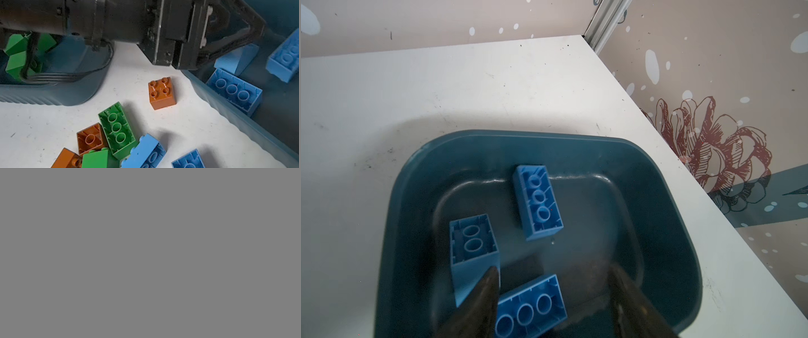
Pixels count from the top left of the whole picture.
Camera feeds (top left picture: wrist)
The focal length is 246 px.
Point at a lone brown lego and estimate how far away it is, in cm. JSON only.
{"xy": [161, 92], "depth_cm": 32.5}
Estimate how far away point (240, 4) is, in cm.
19.3
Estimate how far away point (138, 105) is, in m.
0.346
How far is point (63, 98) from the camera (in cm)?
34.2
